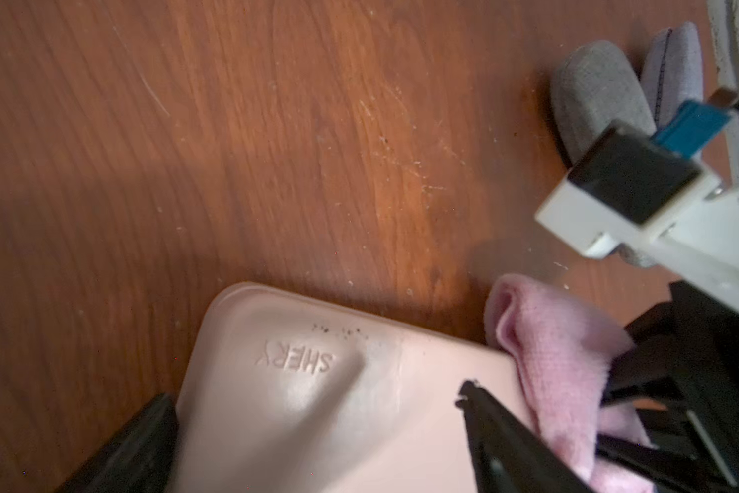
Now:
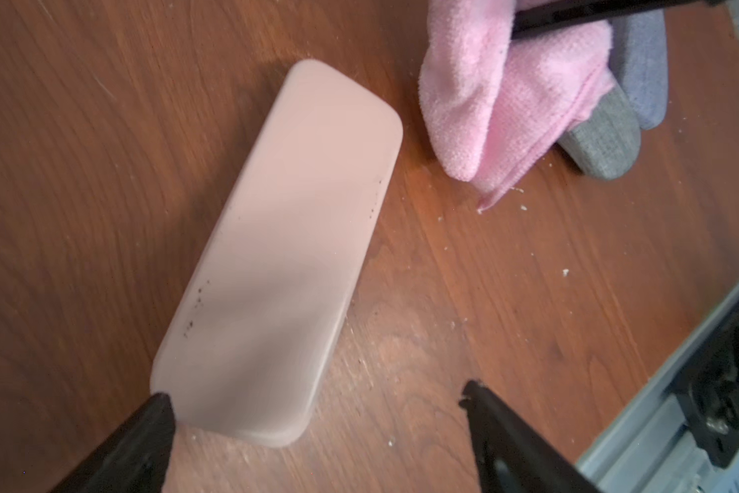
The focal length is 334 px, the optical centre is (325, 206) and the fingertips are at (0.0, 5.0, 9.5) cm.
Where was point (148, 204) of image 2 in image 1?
[196, 268]
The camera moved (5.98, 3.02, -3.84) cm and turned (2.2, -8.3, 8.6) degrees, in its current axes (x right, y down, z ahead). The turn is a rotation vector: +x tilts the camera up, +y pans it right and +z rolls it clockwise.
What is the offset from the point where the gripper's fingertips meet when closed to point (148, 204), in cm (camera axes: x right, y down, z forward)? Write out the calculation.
In image 1: (196, 268)
Lens distortion: small
With the camera's turn undone = (196, 268) rotated by (-2.2, 8.3, -8.6) degrees = (259, 293)
Shift in x = 259 - 148 = 111 px
Pixels from centre = 259 - 325 = -66 px
Depth = (focal length * move right - pixels from centre * move ahead) / shift = (334 * 5.98 - (-66) * (-3.84)) / 111 = (1997.32 - 253.44) / 111 = 1743.88 / 111 = 15.7 cm
Right of the camera = (x - centre x) * depth / focal length = (148 - 325) * 15.7 / 334 = -8.3 cm
Down from the camera = (y - centre y) * depth / focal length = (204 - 206) * 15.7 / 334 = -0.1 cm
Offset = (right, down, depth) - fingertips = (-8.3, -0.1, 15.7) - (0.0, 5.0, 9.5) = (-8.3, -5.1, 6.2) cm
Between the fingers? no
